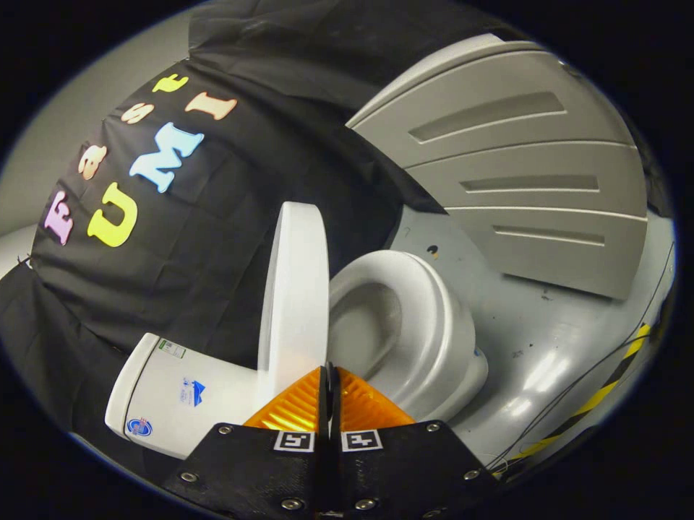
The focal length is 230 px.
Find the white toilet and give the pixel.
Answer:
[399, 332]

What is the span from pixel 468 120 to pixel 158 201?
1.250 meters

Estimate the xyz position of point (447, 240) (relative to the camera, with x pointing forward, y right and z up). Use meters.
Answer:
(0.997, 0.460, 0.105)

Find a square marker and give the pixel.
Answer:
[363, 440]

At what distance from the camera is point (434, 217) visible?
1.163m

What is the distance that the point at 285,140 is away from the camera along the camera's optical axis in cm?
103.3

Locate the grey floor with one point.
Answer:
(536, 339)

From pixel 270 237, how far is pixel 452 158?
1.011m

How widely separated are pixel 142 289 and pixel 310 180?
3.655ft

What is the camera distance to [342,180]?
122.4 centimetres

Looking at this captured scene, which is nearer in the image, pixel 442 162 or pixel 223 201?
pixel 442 162

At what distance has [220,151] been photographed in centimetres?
92.8

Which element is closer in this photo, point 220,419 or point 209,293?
point 220,419

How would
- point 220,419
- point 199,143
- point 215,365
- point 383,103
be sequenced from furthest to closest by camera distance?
point 199,143 > point 215,365 > point 220,419 > point 383,103

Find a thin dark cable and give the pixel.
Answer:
(587, 375)

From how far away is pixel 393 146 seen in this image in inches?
11.78

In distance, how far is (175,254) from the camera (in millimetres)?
913

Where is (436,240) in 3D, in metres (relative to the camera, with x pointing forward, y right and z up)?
(1.055, 0.428, 0.110)

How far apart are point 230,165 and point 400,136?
1019 millimetres

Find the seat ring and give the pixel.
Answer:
(424,318)

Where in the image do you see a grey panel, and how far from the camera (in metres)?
[515, 173], 0.203 metres

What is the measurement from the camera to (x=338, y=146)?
3.557ft

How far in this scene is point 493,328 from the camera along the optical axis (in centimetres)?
58.5
